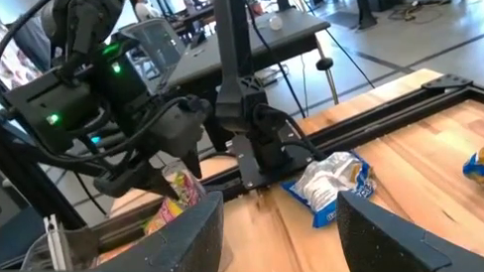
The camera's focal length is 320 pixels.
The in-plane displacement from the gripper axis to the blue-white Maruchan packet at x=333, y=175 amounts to 4 inches right and 6 inches down.
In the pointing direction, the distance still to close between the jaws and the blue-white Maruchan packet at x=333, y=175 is 13 inches.
